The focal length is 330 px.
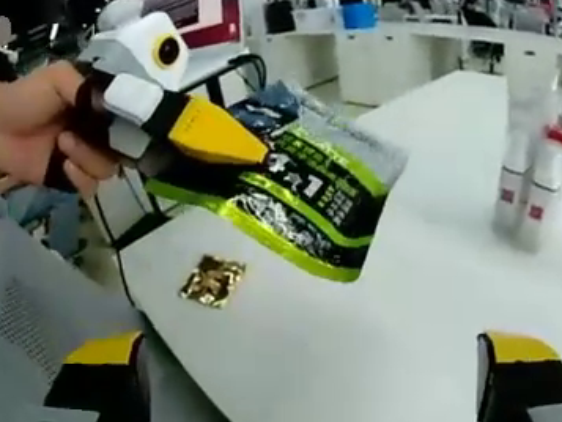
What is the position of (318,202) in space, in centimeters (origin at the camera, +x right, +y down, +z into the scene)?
(1.7, -0.4, 15.4)

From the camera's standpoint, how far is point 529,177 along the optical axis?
26.3cm

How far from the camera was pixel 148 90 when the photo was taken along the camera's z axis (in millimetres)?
167

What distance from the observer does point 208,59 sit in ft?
1.777

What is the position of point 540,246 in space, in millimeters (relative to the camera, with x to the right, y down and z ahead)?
(278, 43, 279)

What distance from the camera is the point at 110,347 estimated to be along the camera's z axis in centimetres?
9.4

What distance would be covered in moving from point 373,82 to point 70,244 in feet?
8.879

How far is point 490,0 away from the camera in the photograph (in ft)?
11.271

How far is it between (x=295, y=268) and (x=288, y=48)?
3.659 metres

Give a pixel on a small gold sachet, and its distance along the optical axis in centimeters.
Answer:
(211,279), 35.7 centimeters

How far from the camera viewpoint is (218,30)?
54.3 cm

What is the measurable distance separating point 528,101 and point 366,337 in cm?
27.8

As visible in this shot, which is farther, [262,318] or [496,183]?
[496,183]

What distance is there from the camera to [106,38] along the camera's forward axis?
19.1cm

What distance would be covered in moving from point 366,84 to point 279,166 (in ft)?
9.991

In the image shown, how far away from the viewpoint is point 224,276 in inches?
14.12

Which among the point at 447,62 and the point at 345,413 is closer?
the point at 345,413
